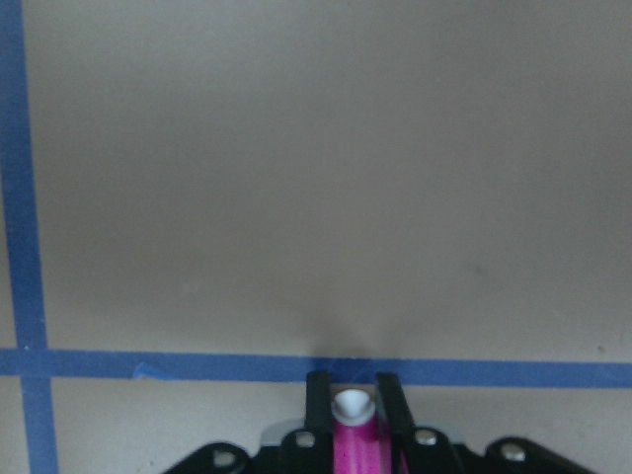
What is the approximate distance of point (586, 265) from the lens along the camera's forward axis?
15.5 centimetres

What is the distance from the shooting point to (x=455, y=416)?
163mm

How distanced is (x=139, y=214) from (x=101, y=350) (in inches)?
1.91

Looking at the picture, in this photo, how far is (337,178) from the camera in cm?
14.7

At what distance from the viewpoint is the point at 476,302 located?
0.511ft

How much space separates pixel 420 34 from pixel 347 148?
0.041m

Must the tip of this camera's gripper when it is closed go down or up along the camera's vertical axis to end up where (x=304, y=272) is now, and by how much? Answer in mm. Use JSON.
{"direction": "up", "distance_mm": 46}

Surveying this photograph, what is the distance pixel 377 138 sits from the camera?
0.145 metres

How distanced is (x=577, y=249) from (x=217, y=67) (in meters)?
0.130

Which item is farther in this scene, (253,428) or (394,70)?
(253,428)

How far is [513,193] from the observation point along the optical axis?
14.9 centimetres

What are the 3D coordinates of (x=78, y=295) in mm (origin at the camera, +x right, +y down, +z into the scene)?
(-79, 19, 151)

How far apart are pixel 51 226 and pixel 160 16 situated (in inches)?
2.90

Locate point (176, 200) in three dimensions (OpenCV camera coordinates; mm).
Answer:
(-45, -11, 146)

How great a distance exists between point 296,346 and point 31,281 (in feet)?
0.293

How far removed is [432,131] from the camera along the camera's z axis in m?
0.145

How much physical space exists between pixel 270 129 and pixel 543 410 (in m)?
0.137

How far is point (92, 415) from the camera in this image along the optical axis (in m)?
0.159

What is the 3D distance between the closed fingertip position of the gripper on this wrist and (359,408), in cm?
0.7

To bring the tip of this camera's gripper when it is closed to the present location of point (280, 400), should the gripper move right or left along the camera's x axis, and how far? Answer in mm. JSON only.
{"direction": "left", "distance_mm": 25}

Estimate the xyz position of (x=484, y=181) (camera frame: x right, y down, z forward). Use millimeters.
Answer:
(54, -18, 148)

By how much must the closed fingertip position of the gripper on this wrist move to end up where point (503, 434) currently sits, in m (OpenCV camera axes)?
(0.055, 0.014, 0.005)

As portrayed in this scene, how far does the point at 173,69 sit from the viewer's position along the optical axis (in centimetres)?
13.9
